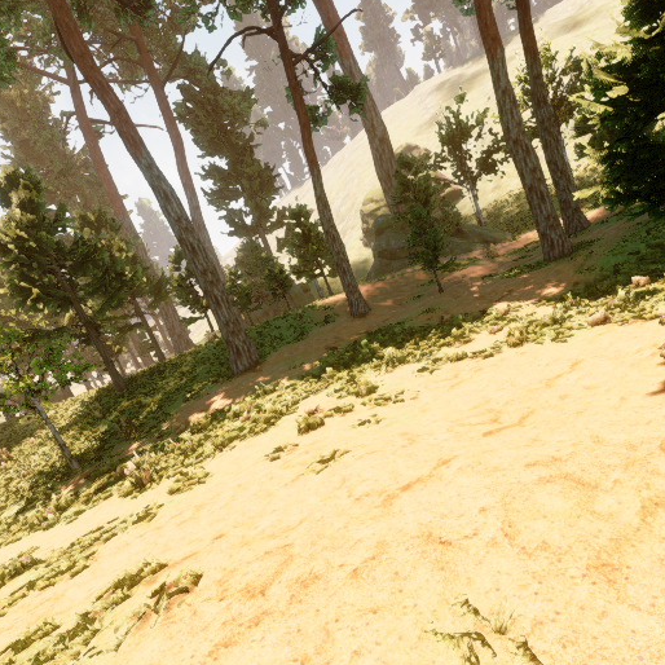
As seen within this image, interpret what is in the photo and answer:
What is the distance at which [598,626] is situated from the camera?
2.50 metres

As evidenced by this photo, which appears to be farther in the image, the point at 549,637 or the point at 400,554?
the point at 400,554

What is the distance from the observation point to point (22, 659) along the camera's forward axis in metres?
4.38

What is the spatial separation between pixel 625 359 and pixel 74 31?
20160mm

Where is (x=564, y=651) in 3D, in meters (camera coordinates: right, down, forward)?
(1.45, 1.99, 2.41)

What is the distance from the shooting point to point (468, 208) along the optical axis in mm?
37650

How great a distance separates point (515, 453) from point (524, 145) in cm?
1433

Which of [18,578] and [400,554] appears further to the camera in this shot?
[18,578]

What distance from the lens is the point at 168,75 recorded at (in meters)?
33.7

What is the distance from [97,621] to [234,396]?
10.1 meters

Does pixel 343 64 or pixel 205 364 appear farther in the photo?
pixel 343 64

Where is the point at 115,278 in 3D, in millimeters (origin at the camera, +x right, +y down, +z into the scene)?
(-10388, -2503, 20510)

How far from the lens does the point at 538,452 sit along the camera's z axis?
4.71m

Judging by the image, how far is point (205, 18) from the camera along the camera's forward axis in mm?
16050

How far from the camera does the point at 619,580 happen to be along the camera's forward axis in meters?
2.77

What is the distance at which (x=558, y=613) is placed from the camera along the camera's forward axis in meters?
2.65

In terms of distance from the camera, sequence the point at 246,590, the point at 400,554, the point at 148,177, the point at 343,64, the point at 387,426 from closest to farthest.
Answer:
the point at 400,554 → the point at 246,590 → the point at 387,426 → the point at 148,177 → the point at 343,64

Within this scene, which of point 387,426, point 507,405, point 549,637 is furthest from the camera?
point 387,426

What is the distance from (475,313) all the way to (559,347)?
5.17m

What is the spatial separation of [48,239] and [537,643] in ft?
74.4

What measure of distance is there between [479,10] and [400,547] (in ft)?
60.6

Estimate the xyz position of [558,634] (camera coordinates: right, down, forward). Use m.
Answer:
(1.47, 1.96, 2.52)

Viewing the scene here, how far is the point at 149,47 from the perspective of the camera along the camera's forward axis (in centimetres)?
4105
